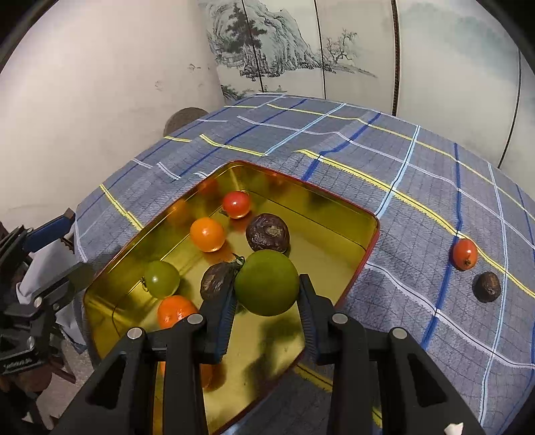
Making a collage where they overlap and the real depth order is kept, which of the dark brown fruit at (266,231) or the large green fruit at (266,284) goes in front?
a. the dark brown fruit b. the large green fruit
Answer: b
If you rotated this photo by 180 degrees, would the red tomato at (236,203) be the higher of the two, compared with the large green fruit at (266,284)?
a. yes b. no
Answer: b
